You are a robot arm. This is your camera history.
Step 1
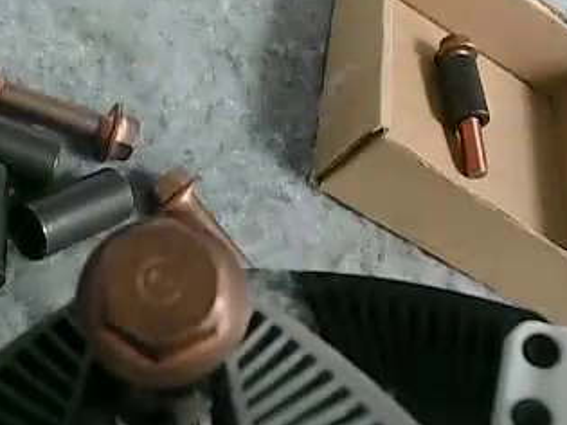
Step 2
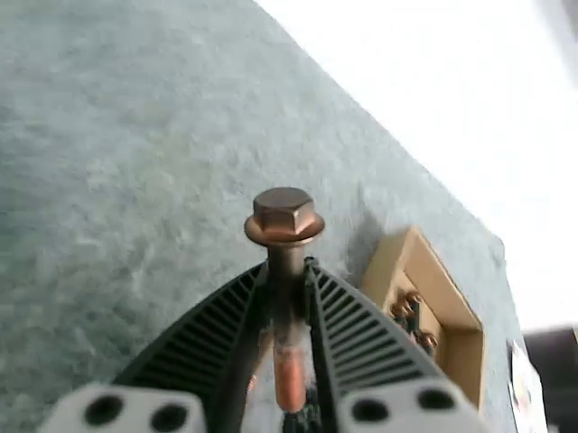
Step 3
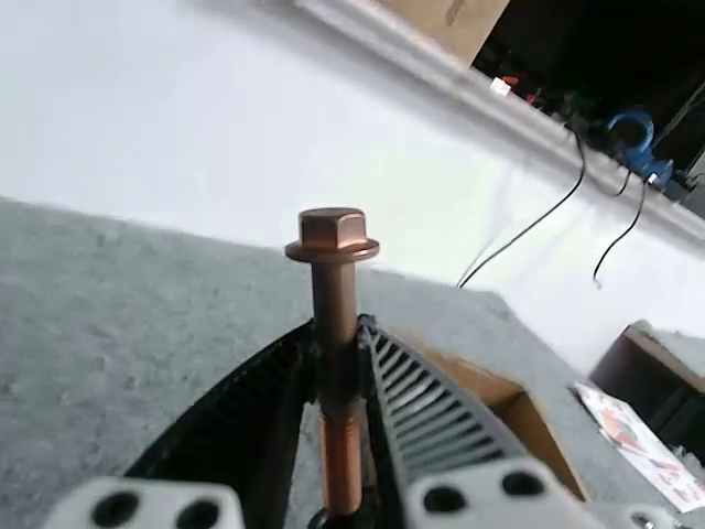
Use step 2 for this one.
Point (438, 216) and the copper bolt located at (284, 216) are 23.2 in apart.
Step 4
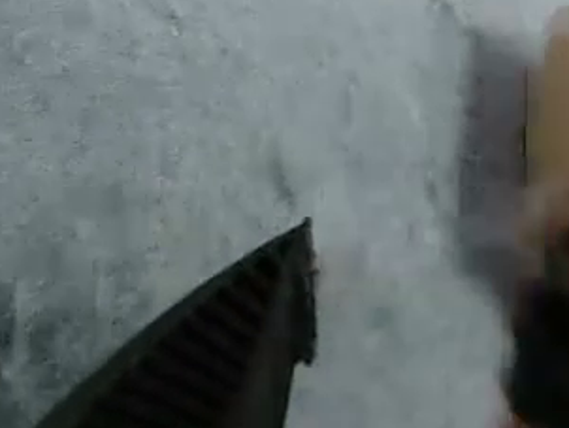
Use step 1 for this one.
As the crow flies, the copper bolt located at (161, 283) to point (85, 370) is 0.6 in.
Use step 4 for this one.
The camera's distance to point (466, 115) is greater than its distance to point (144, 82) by 2.4 in.
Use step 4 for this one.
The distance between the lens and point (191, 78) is 11.6 in.
